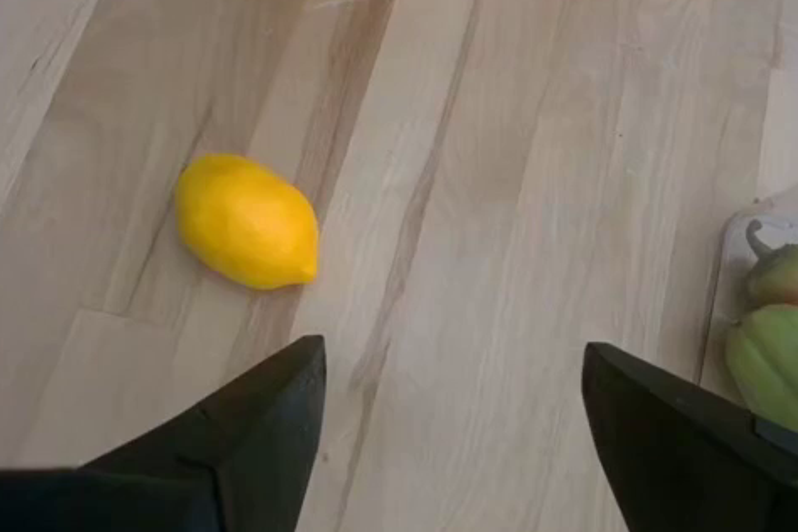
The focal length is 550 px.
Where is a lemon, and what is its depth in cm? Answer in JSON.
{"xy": [248, 223], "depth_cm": 21.9}
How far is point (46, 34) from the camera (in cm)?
26.3
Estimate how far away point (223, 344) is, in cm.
25.3
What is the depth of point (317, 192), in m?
0.27
